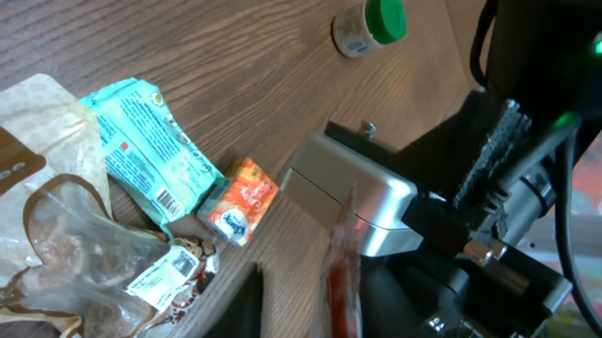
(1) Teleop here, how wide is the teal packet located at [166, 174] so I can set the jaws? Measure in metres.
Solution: That'd be about 0.063 metres.
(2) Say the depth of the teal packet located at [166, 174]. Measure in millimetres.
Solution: The camera is 255 millimetres from the teal packet located at [166, 174].
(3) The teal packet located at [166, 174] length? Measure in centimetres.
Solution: 11.8 centimetres end to end.
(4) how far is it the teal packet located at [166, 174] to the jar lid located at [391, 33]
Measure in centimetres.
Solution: Approximately 33.4 centimetres.
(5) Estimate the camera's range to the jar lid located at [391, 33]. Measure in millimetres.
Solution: Its depth is about 405 millimetres.
